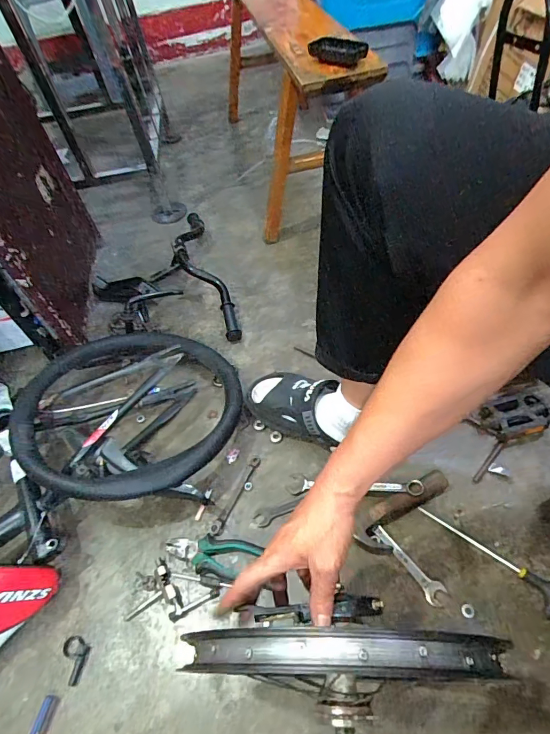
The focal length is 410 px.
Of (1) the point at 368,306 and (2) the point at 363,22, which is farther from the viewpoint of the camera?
(2) the point at 363,22

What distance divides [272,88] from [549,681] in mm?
1872

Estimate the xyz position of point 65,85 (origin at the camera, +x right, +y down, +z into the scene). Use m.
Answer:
(-0.703, -0.945, 1.393)

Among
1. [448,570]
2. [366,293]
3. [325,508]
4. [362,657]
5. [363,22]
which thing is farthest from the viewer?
[363,22]

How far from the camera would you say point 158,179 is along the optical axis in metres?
1.237

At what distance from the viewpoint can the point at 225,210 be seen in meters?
1.204

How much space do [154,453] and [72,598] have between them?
0.243 meters

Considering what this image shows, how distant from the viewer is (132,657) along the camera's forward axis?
568 mm

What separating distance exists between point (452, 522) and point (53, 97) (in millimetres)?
1311

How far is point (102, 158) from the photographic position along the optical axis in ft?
4.438

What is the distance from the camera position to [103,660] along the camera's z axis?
22.37 inches

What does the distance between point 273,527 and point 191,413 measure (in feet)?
0.885

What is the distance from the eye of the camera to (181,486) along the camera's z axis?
2.039ft

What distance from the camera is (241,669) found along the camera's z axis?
30.8 centimetres

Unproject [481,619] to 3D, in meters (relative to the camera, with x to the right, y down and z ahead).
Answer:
(0.273, 0.334, 0.547)

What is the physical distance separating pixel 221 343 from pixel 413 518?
49.8 cm

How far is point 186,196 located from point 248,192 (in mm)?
185

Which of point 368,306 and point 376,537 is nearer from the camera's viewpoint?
point 368,306

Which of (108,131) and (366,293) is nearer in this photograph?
(366,293)

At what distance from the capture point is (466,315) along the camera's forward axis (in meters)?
0.298

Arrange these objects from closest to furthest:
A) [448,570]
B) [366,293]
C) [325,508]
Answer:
[325,508] < [366,293] < [448,570]

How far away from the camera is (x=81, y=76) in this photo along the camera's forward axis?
133.8 cm

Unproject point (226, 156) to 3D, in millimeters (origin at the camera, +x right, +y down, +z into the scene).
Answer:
(-156, -680, 1342)
